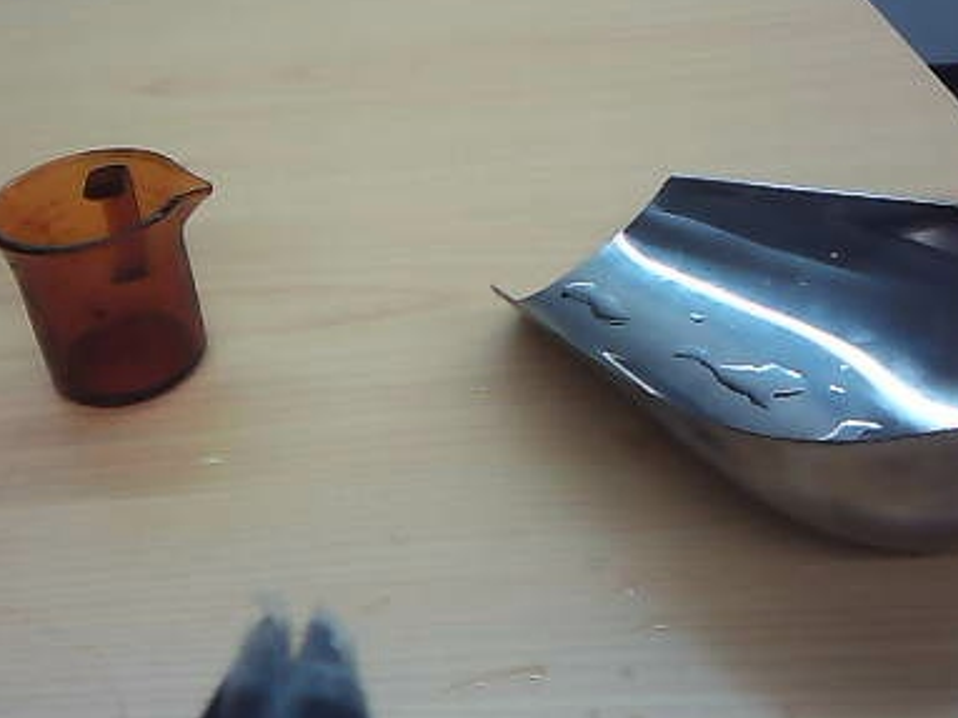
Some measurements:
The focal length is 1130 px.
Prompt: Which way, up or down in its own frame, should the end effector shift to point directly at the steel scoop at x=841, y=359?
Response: down

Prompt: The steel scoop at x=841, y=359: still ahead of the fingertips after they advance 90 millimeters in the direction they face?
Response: yes

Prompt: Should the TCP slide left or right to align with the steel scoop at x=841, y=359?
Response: right

